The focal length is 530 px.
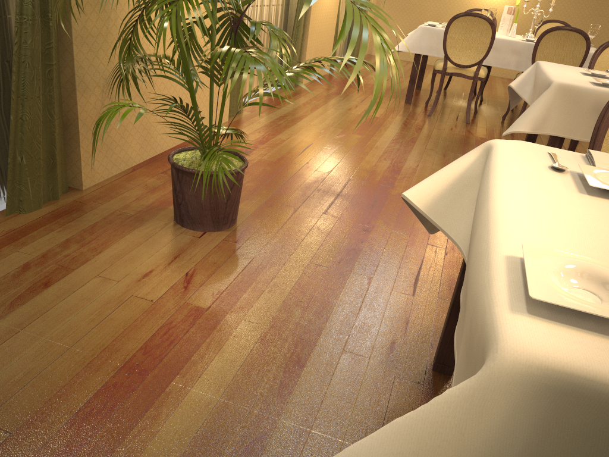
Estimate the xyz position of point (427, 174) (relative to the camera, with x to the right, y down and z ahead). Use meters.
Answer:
(0.81, -0.36, 3.46)

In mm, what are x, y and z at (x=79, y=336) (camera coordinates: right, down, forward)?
(-690, 332, 1621)

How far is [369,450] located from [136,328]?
126 cm

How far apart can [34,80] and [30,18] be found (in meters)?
0.23

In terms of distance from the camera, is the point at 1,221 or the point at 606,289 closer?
the point at 606,289

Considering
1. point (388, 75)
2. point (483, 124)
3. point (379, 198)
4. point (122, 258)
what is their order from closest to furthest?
point (122, 258) → point (379, 198) → point (483, 124) → point (388, 75)

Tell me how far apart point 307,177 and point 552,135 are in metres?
1.33

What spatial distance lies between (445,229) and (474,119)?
13.6 ft

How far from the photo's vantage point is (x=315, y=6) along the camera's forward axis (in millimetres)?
5381

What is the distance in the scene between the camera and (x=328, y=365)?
1.64m

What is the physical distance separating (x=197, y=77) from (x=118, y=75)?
0.43m

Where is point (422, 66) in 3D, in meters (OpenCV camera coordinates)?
(1.37, -1.88, 6.13)

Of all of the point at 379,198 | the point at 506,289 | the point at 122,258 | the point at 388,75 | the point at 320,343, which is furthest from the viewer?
the point at 388,75

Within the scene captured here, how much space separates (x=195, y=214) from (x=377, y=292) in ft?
2.80

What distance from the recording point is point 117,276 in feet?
6.35

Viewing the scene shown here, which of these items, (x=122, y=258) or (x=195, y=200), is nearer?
(x=122, y=258)

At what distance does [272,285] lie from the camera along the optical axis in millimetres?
2013

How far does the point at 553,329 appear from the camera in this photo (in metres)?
0.61

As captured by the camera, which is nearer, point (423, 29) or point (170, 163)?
point (170, 163)

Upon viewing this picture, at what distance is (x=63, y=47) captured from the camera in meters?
2.30

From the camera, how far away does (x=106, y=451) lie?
1265 mm

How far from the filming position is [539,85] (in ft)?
9.72

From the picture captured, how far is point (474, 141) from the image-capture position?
173 inches
